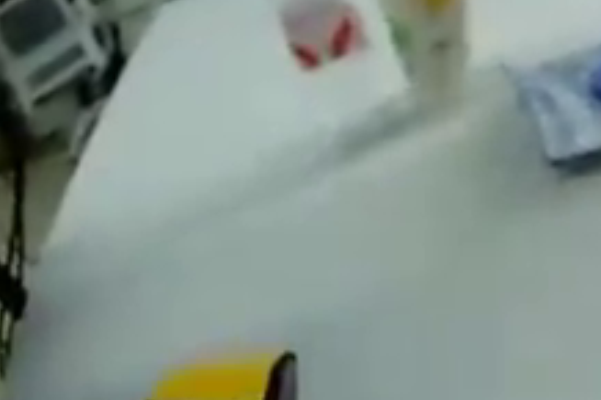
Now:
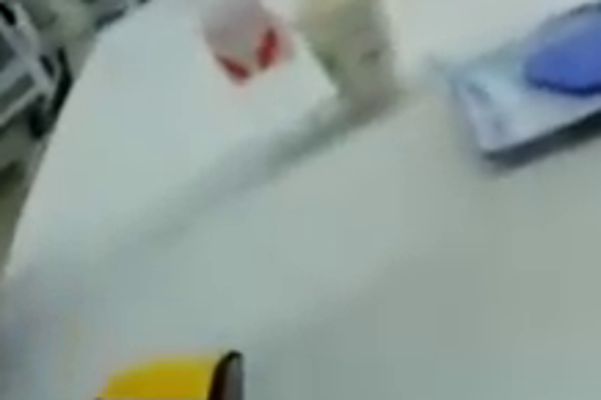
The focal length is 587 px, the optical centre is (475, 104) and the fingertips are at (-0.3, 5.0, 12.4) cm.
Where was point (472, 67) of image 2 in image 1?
[540, 74]
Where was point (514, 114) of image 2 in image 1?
[580, 124]
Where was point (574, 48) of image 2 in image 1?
out of view
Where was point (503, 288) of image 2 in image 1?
[560, 295]
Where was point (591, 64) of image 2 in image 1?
out of view
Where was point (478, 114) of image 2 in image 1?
[545, 121]
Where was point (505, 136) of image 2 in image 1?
[571, 145]
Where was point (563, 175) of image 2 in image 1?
out of view
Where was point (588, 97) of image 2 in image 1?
out of view
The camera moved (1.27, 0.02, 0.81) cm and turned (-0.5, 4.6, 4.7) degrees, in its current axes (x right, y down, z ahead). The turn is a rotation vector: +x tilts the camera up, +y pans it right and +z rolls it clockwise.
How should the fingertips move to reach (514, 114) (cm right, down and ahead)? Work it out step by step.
Same point in image 1: (580, 124)
Lens distortion: too large to triangulate
Estimated depth ≈ 33.6 cm
Right of the camera = (x - centre x) × depth / focal length = (514 - 475) × 33.6 / 587 = 2.2 cm
Down from the camera = (y - centre y) × depth / focal length = (114 - 104) × 33.6 / 587 = 0.6 cm
Offset = (right, down, depth) - fingertips = (2.2, 0.6, 33.6) - (-0.3, 5.0, 12.4) = (2.5, -4.4, 21.2) cm
Between the fingers? no
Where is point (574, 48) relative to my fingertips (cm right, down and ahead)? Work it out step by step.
Same point in image 1: out of view, so can't triangulate
Estimated depth ≈ 37.0 cm
Right of the camera ≈ 6.4 cm
Down from the camera ≈ -3.6 cm
Offset = (right, down, depth) - fingertips = (6.4, -3.6, 37.0) - (-0.3, 5.0, 12.4) = (6.7, -8.6, 24.6) cm
Between the fingers? no
